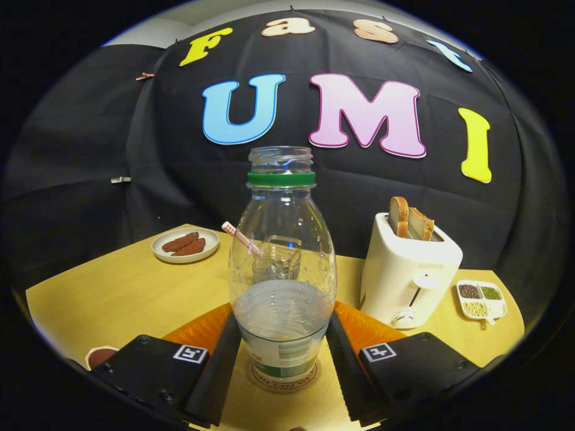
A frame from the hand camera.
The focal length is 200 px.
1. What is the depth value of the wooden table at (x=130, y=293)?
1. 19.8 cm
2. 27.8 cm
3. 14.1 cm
2. 27.8 cm
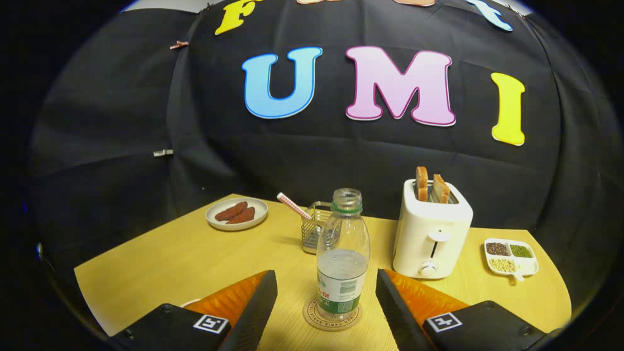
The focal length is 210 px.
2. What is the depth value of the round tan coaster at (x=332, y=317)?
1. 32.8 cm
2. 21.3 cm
2. 21.3 cm
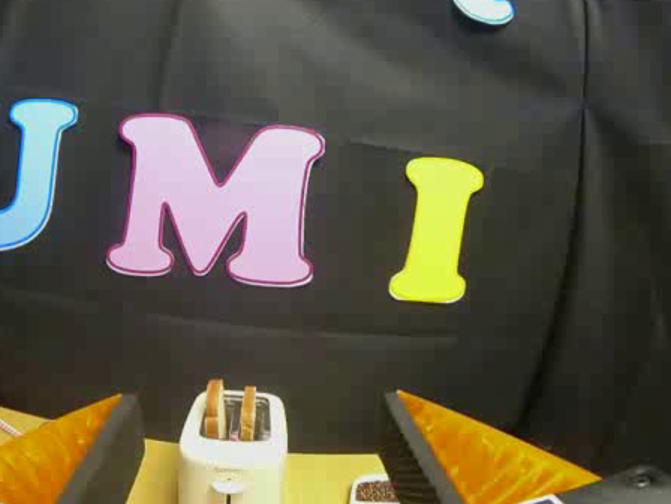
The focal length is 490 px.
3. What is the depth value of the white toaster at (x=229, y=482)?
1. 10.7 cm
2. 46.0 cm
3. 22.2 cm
2. 46.0 cm
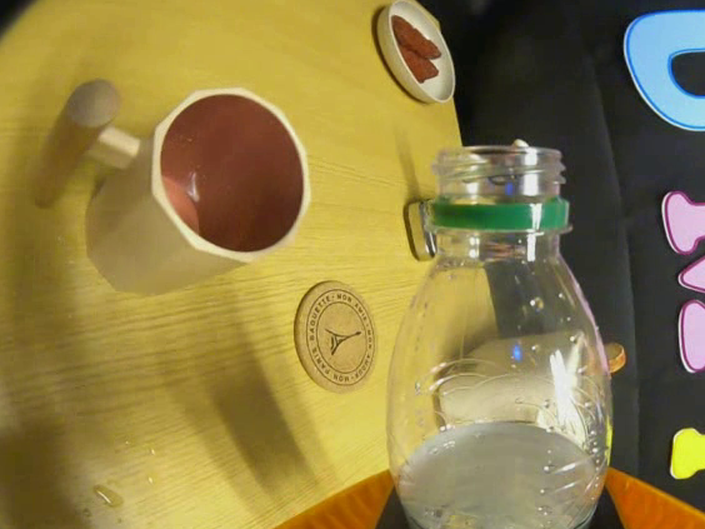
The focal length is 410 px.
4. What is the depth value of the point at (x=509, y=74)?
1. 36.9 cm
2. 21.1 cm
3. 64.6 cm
3. 64.6 cm
